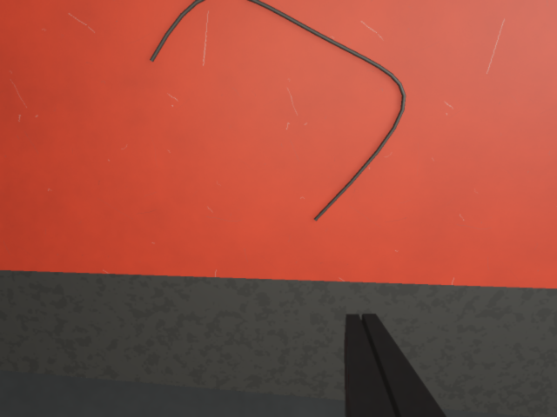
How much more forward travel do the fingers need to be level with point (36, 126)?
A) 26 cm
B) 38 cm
A
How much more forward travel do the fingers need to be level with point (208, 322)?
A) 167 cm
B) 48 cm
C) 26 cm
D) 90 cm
C
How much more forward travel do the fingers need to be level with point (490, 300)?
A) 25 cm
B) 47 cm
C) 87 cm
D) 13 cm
A
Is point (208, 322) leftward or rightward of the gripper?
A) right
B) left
B
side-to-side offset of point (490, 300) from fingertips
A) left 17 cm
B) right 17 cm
B
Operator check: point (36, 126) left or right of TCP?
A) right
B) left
B
